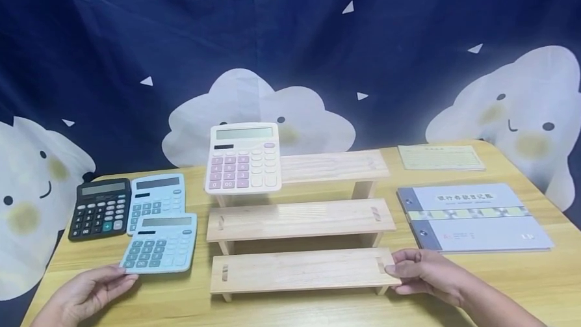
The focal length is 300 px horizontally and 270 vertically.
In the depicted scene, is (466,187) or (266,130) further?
(466,187)

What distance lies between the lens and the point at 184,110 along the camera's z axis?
63.5 centimetres

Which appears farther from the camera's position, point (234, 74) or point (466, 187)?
point (466, 187)

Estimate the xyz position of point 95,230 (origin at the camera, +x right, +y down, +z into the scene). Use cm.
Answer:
(-40.2, 15.3, 59.4)

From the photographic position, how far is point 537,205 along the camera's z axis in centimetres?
63.2

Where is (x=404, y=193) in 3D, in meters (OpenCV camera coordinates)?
(0.238, 0.069, 0.665)

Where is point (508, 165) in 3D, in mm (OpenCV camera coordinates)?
(479, 5, 722)

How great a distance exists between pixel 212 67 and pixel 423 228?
1.724 ft

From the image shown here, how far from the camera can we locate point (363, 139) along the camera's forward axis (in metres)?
0.767

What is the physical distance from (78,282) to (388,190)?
0.597 metres

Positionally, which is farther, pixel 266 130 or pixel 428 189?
pixel 428 189

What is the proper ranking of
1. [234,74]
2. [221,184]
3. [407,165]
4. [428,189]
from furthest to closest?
[407,165], [428,189], [234,74], [221,184]

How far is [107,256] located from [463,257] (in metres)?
0.652

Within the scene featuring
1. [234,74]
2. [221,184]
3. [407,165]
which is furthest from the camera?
[407,165]

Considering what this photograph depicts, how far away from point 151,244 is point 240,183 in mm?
234

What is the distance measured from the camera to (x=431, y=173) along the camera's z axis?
2.335 feet

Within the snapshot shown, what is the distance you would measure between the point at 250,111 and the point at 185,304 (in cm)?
43.1

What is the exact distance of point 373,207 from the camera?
51.5cm

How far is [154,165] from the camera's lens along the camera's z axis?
28.78 inches

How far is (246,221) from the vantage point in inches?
19.42

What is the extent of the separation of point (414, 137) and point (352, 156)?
0.324 meters

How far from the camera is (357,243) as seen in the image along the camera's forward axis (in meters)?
0.584

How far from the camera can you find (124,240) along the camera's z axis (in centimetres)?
58.3
